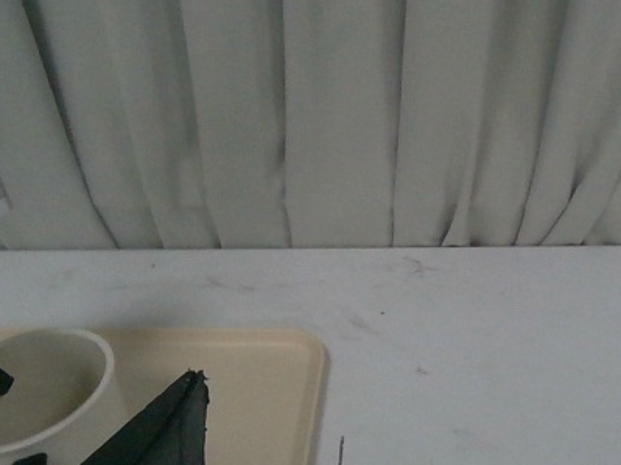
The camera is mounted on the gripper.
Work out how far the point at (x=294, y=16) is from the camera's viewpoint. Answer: about 48.3 centimeters
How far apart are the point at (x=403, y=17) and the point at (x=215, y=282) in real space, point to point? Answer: about 29.6 centimeters
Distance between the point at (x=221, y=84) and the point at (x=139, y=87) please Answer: about 6.9 centimeters
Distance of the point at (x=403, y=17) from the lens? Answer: about 49.1 centimeters
